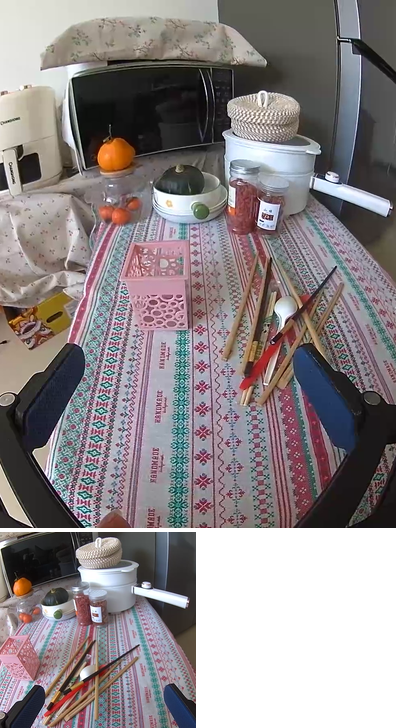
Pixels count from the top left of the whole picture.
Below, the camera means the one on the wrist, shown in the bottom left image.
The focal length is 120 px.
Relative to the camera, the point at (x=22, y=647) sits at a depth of 288 mm.
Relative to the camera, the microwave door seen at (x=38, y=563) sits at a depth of 561 mm.
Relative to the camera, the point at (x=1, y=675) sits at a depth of 340 mm.
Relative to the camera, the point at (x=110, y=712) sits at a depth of 239 mm.
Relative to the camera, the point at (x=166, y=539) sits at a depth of 436 mm.
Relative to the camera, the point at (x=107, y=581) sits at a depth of 452 mm.
